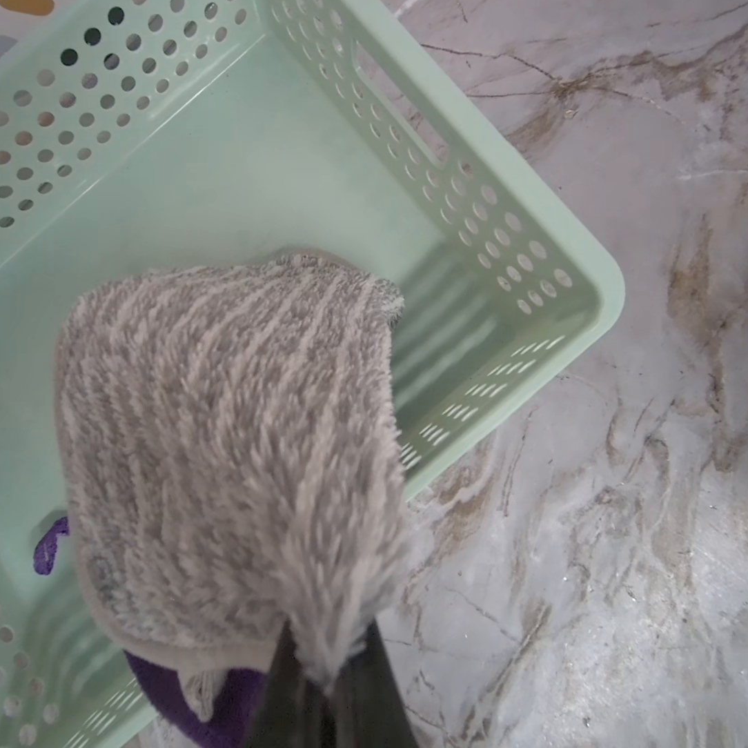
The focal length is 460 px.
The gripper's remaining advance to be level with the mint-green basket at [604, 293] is 0.10 m.
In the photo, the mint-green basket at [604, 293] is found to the right of the gripper.
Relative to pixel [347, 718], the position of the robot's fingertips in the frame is higher.
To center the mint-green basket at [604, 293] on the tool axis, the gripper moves 0.10 m right and 0.03 m up.
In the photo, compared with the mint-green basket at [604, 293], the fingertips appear lower.
